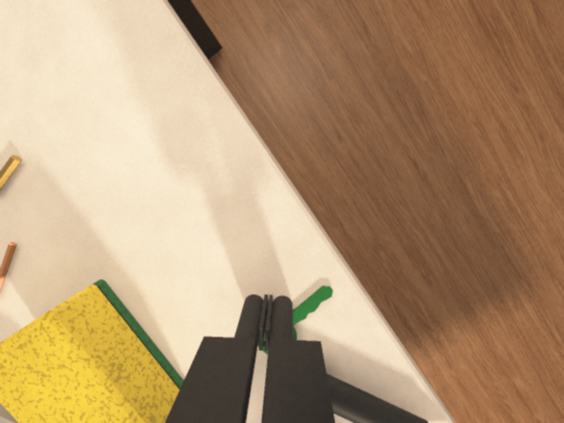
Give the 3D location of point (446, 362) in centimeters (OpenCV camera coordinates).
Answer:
(71.5, 65.8, 116.7)

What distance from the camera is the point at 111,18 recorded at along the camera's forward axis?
0.132 m

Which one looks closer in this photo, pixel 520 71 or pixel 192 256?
pixel 192 256

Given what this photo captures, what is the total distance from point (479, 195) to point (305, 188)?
2.174 feet

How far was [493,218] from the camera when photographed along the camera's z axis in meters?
1.034

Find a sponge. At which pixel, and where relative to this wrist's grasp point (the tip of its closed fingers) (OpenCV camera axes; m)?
(86, 366), offset (-0.086, 0.020, -0.028)

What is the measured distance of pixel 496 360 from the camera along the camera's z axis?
3.778 feet

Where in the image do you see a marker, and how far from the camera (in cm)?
(365, 405), 15.1 cm

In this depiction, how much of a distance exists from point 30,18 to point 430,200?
44.89 inches

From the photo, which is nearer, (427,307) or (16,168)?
(16,168)

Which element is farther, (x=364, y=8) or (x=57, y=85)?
(x=364, y=8)

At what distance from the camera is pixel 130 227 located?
15.3 cm

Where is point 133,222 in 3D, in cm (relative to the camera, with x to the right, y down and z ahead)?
(-8.4, 0.6, 15.3)

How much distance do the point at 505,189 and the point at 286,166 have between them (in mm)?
829

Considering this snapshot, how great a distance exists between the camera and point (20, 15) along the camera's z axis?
0.440 ft

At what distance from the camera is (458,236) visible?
1.055 meters

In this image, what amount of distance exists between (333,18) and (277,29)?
0.199 metres

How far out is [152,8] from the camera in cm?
13.0

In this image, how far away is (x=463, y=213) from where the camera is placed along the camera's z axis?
1037 millimetres
